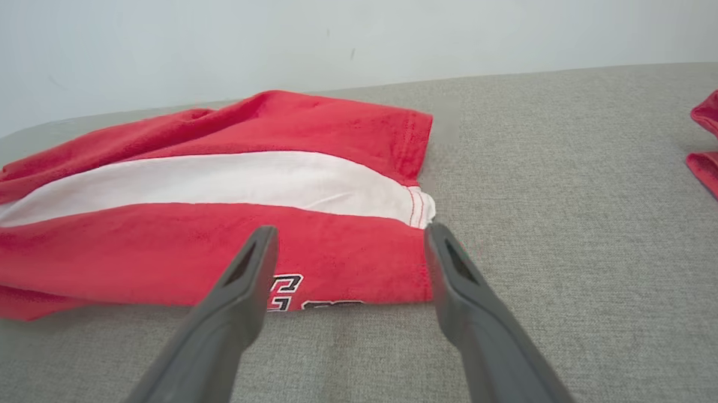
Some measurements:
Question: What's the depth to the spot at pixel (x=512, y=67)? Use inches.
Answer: 21.9 in.

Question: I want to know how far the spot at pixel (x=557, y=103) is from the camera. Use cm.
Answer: 31.7 cm.

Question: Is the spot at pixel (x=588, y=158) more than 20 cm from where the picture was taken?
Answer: Yep.

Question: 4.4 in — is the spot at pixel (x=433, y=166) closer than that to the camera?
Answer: Nope.

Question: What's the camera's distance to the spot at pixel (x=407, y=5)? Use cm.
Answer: 53.5 cm.

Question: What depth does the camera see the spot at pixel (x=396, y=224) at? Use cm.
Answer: 19.2 cm.

